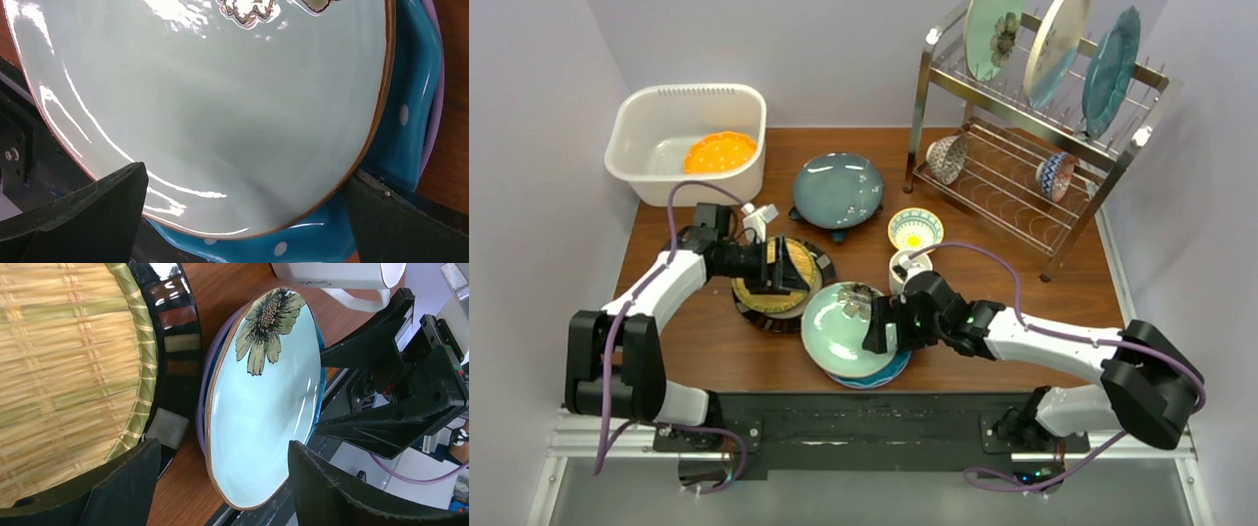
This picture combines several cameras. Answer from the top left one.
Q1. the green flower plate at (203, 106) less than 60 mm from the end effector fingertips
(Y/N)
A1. Y

